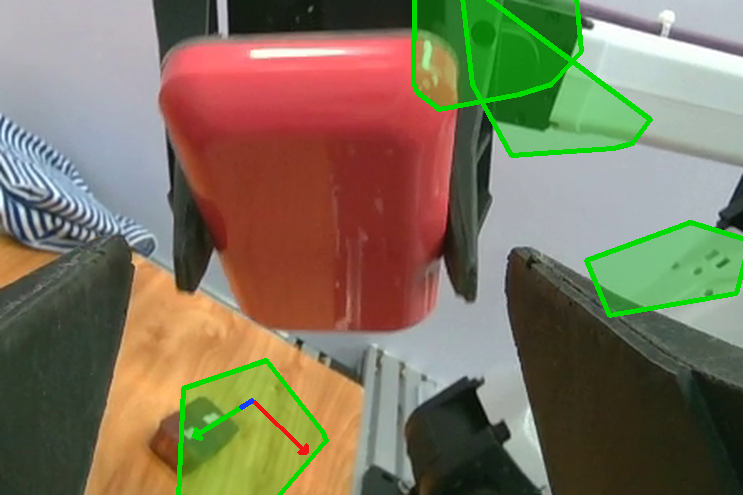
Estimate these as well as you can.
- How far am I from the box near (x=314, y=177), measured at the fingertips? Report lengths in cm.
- 1.9 cm
